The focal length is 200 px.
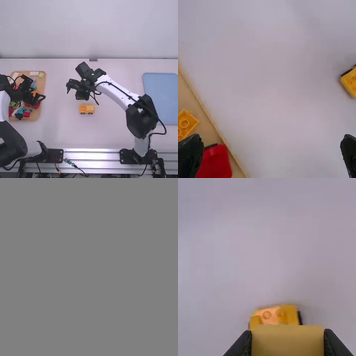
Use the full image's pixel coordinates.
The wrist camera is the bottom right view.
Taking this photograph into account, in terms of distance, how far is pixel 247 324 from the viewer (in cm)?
25.2

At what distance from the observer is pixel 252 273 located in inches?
10.05

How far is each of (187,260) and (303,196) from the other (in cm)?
17.3

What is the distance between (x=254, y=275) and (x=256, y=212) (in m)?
0.08

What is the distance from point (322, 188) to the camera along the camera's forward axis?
0.801 feet

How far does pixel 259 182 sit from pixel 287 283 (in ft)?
0.44

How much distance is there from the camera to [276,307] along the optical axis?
0.23 metres

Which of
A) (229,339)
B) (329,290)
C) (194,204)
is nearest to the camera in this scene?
(329,290)

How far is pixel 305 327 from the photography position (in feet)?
0.29

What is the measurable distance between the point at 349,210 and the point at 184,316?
250 millimetres

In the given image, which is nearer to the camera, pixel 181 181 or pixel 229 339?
pixel 229 339

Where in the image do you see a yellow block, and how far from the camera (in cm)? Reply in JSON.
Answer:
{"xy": [287, 347], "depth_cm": 8.5}

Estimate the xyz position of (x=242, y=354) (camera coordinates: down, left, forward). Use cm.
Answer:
(3.2, 0.9, 7.3)

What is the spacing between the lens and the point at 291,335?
87 mm

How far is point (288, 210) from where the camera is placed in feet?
0.82

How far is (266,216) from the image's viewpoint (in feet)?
0.84

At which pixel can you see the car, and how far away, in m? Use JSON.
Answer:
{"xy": [275, 315], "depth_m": 0.223}

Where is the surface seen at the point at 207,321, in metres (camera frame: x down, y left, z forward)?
(0.071, 0.076, 0.262)

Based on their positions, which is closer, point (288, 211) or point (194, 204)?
point (288, 211)
